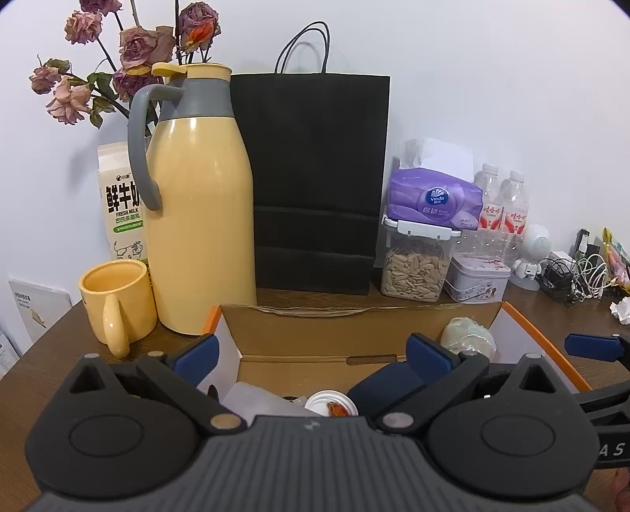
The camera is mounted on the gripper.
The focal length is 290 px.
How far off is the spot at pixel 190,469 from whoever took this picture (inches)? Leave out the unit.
1.6
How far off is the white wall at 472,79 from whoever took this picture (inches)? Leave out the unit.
16.1
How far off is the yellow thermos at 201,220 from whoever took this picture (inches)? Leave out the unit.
11.3
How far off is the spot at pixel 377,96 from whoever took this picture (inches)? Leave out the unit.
13.4
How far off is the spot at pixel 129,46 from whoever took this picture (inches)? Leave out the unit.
9.0
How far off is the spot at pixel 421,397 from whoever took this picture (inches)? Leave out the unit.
2.7
